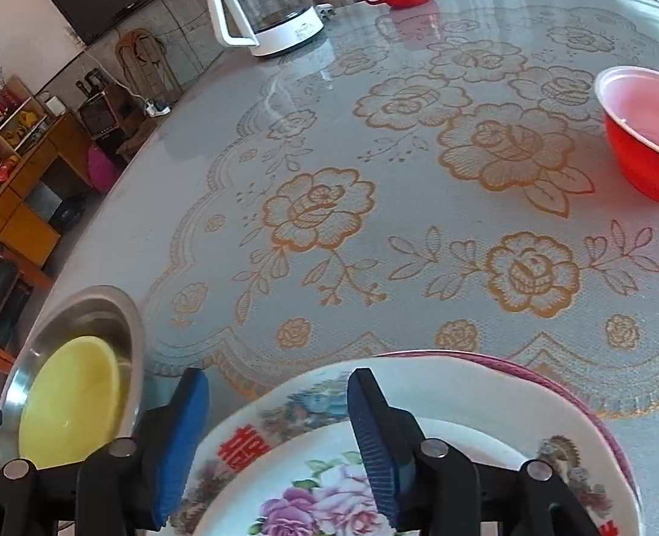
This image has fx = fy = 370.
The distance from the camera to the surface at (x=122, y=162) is 2.292 meters.
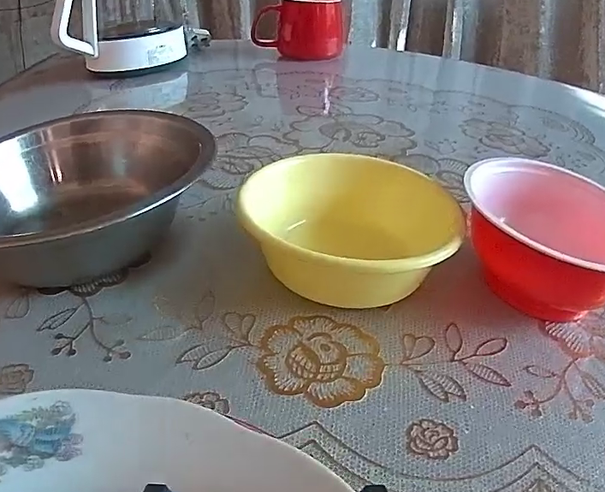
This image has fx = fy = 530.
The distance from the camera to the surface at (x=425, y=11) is 1.691 meters.
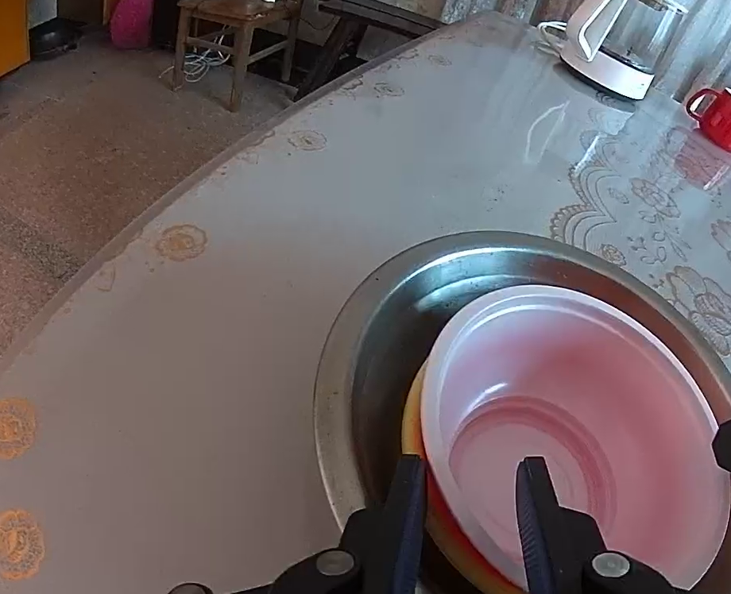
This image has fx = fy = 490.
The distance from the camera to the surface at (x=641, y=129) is 0.505 meters.
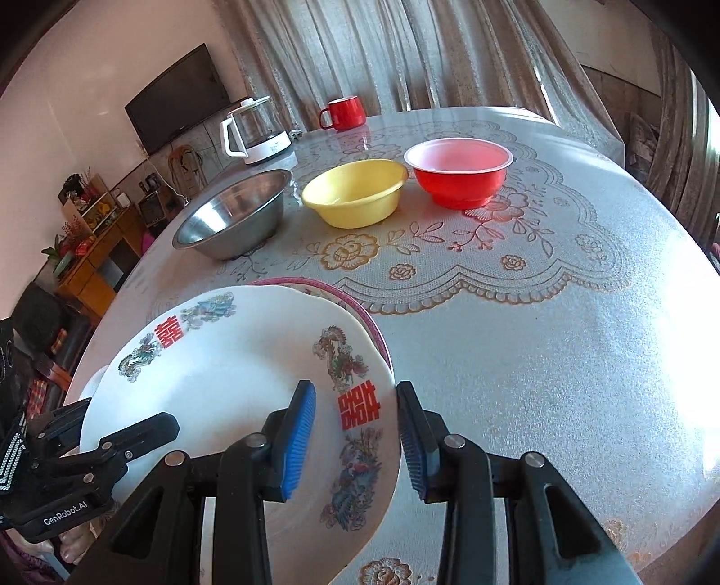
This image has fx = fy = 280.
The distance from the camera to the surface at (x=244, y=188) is 0.344 meters.
